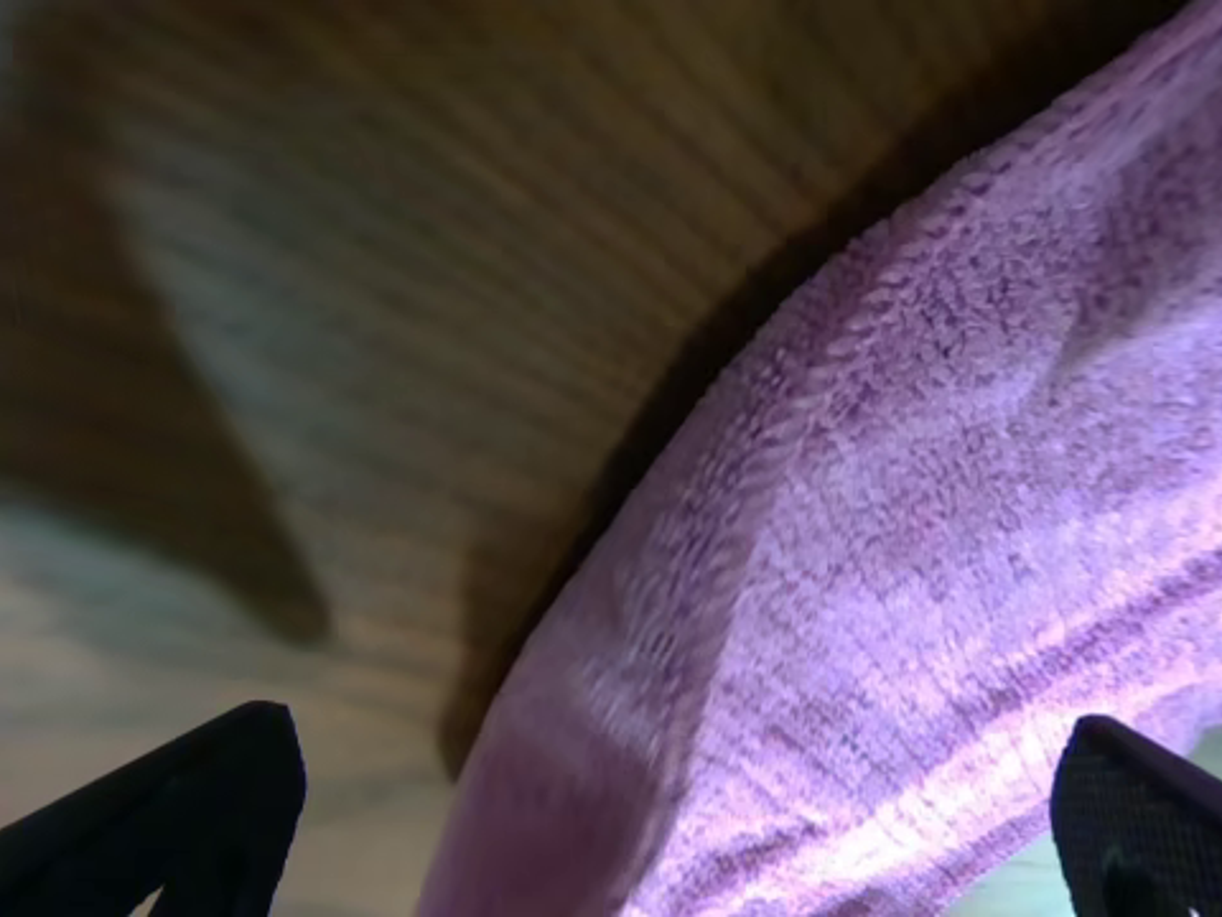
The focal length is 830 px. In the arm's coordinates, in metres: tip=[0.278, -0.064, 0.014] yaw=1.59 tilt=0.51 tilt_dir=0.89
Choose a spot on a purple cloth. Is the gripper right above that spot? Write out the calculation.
Purple cloth: pixel (1062, 482)
Where the gripper would land: (663, 749)
Error right in the picture: about 0.083 m
Error up in the picture: about -0.011 m, ignoring height (the point only appears above the landing spot because of the viewpoint)
Picture right, in the arm's axes = (cos(yaw), sin(yaw)) = (cos(1.59), sin(1.59)) = (-0.019, 1.000)
Picture up, in the arm's axes = (-sin(yaw), cos(yaw)) = (-1.000, -0.019)
Move = error right * picture right + error up * picture up = 0.083 * (-0.019, 1.000) + (-0.011) * (-1.000, -0.019) = (0.009, 0.083) m
New position = tip + move = (0.278, -0.064) + (0.009, 0.083) = (0.287, 0.019) m
Length of the move = sqrt(0.009^2 + 0.083^2) = 0.083 m
Lined up (within 0.02 m)? 0.083 >= 0.02, so no
